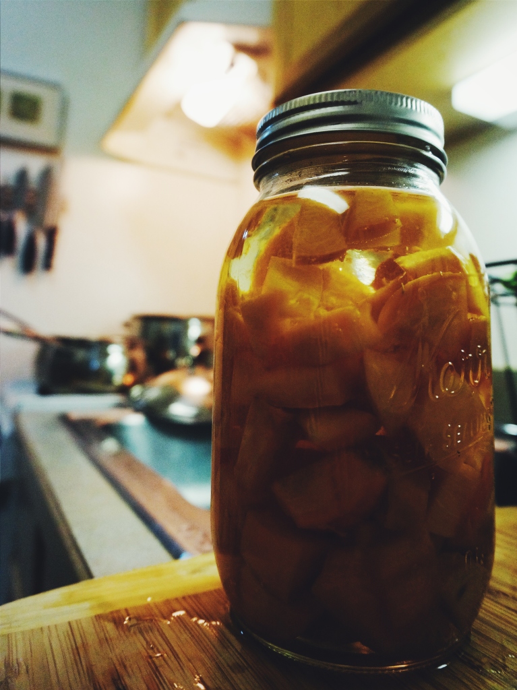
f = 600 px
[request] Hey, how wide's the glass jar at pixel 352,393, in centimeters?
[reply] Somewhere near 12 cm.
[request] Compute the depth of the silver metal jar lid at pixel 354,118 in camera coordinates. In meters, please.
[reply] The depth is 0.28 m.
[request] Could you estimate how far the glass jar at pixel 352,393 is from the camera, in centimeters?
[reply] 25 cm.
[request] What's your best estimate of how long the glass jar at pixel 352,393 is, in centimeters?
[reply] Approximately 26 cm.
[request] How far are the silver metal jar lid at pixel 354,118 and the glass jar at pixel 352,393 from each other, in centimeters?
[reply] Roughly 13 cm in a straight line.
